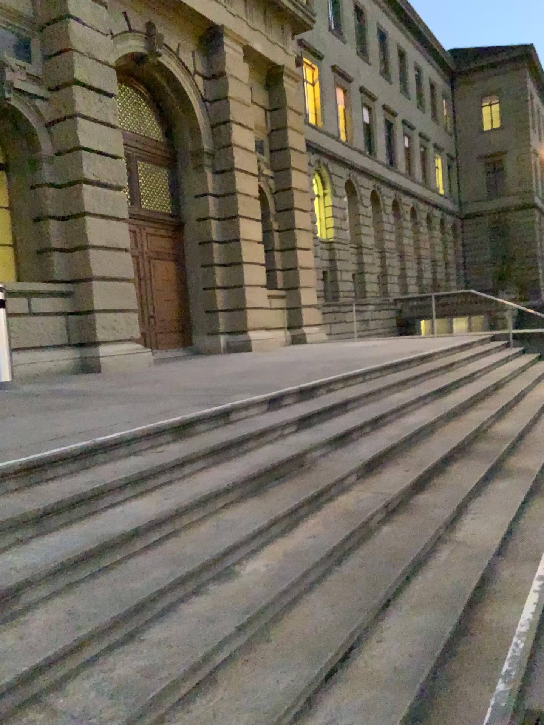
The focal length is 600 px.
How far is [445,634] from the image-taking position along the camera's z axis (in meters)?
2.72

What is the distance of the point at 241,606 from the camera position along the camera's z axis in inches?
97.1

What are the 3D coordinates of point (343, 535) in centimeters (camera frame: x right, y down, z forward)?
(40, 100, 335)

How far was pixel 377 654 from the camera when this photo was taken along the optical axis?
8.27 ft

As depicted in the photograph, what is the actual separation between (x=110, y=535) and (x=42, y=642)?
0.72m

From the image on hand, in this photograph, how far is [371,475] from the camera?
165 inches

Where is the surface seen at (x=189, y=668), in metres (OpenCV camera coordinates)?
(-0.29, 1.13, 2.17)

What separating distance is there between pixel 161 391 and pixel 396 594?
262cm

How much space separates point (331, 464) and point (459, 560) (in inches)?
39.7

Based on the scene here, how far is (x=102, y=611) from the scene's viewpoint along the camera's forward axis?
227 centimetres

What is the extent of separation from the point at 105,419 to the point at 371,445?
1.90m

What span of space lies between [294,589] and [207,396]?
214 centimetres

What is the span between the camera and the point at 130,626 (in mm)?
2271

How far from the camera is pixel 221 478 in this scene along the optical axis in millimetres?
3482

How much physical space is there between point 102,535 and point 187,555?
0.39m

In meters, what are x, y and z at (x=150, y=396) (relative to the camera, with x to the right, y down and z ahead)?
(-0.95, 0.33, 4.74)

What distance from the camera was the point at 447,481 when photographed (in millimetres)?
4520

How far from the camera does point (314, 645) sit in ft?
7.87
